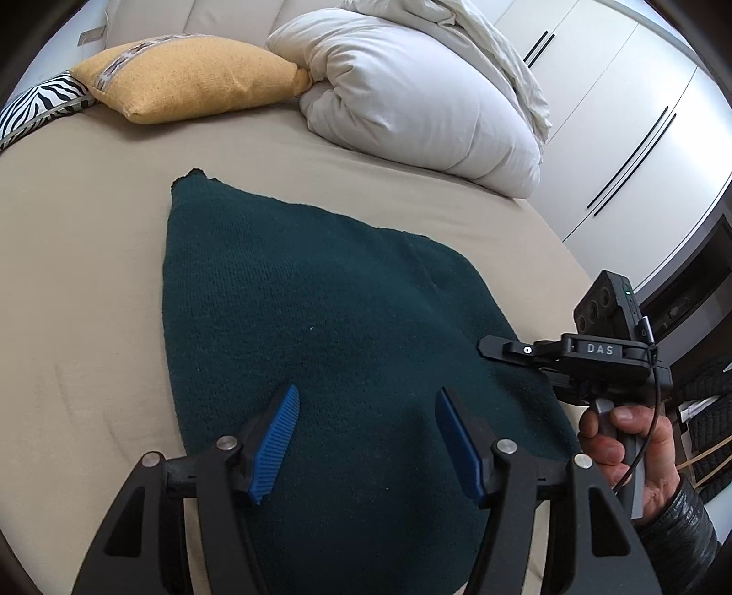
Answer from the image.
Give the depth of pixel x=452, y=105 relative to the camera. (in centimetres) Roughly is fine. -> About 31 centimetres from the camera.
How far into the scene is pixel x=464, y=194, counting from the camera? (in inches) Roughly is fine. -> Approximately 18 inches.
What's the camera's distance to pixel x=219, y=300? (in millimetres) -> 124 millimetres or so.
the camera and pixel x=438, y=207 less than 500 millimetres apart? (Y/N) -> Y.
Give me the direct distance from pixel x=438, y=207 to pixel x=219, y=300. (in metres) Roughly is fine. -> They're about 0.33 metres apart.
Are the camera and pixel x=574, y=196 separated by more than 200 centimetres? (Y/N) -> N.
